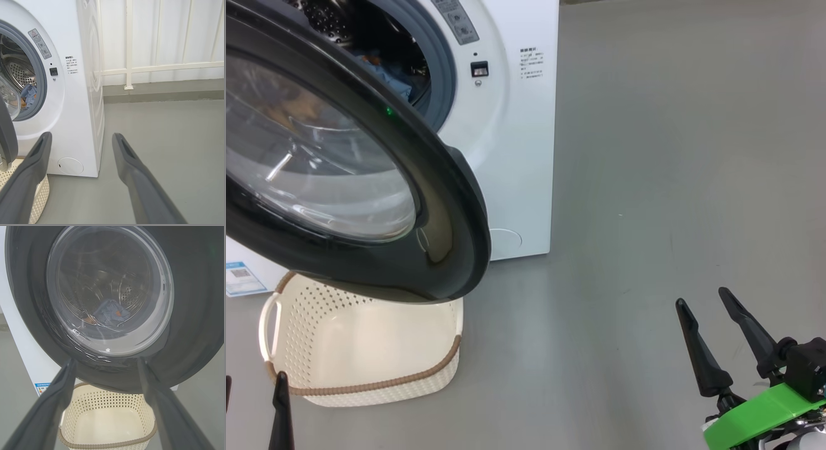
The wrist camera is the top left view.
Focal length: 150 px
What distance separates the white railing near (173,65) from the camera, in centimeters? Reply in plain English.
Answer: Measured from the camera, the white railing near (173,65) is 114.2 centimeters away.
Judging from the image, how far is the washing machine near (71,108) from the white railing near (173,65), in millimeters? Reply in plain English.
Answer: The actual distance between the washing machine near (71,108) and the white railing near (173,65) is close to 925 millimeters.
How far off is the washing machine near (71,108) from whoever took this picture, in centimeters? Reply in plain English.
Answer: From where the picture was taken, the washing machine near (71,108) is about 44.5 centimeters away.
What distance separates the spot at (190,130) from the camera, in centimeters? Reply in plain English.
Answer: The spot at (190,130) has a depth from the camera of 87.4 centimeters.
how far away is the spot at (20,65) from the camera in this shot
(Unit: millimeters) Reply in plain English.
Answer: The estimated depth of the spot at (20,65) from the camera is 665 millimeters.
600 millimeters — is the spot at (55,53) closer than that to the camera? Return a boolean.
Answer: True
